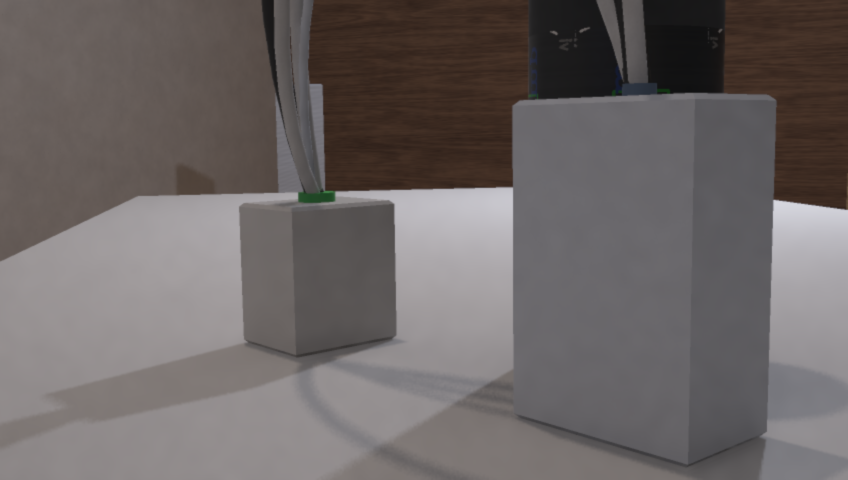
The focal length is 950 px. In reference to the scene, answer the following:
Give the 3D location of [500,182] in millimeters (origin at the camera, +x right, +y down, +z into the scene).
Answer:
(297, -223, 3694)

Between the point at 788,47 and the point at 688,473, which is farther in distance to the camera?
the point at 788,47

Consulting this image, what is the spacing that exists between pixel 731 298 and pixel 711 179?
0.143 ft

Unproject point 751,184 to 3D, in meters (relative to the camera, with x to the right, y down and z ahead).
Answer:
(0.113, -0.019, 0.327)

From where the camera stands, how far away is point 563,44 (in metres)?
0.409

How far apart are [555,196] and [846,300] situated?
1.154 feet

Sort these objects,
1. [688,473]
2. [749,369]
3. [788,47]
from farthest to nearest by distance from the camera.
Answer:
[788,47]
[749,369]
[688,473]

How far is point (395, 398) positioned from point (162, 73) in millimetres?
3055

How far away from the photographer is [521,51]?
141.95 inches

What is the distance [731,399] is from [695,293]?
0.152 ft

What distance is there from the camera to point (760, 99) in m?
0.327

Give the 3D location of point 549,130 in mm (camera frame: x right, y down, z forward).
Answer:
(46, -40, 348)

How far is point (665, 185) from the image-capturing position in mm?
312

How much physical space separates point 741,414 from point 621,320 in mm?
55

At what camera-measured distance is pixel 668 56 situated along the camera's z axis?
15.61 inches

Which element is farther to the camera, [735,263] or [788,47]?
[788,47]

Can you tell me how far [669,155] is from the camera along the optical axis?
310mm

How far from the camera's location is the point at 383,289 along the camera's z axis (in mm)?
511

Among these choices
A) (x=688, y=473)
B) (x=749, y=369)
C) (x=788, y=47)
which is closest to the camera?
(x=688, y=473)

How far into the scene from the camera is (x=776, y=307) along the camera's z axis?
0.594 meters

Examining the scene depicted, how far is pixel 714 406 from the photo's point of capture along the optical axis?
0.323 m

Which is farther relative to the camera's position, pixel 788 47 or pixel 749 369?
pixel 788 47

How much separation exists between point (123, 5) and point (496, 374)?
2.921 meters
